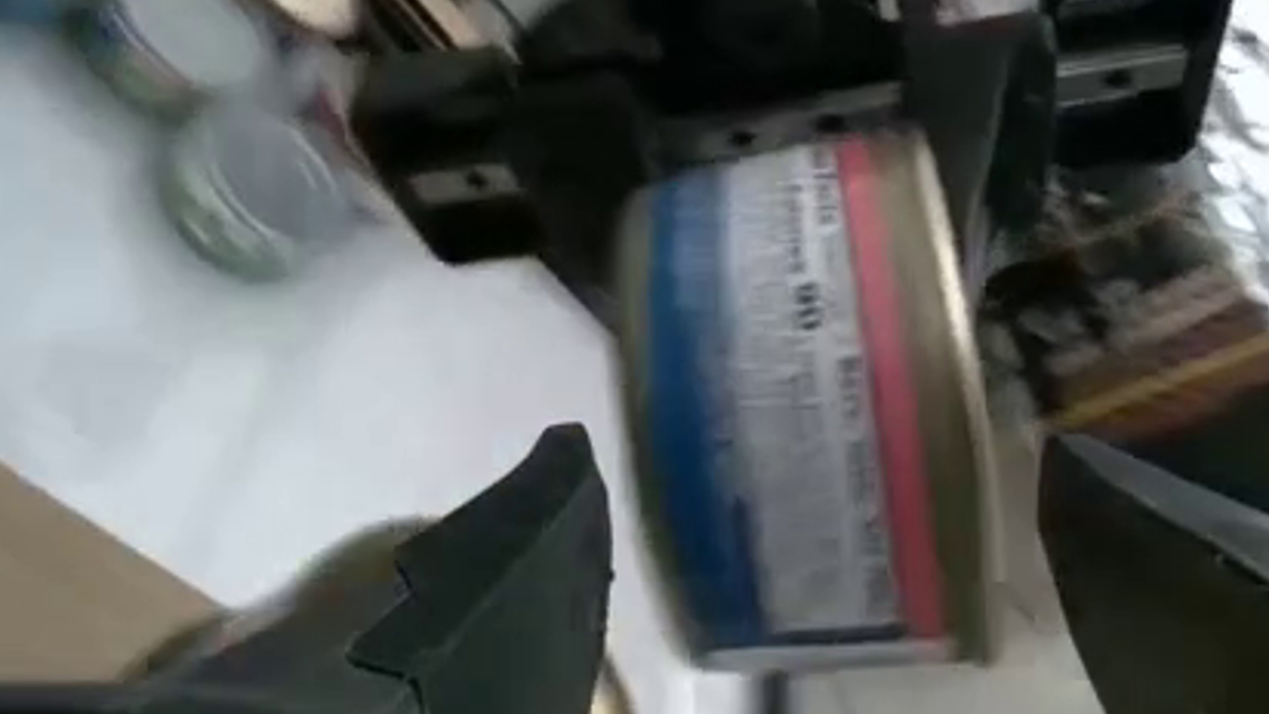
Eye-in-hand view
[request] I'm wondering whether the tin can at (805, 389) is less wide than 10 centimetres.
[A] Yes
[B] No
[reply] A
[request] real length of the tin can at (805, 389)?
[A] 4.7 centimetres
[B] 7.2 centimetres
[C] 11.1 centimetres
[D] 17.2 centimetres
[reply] B
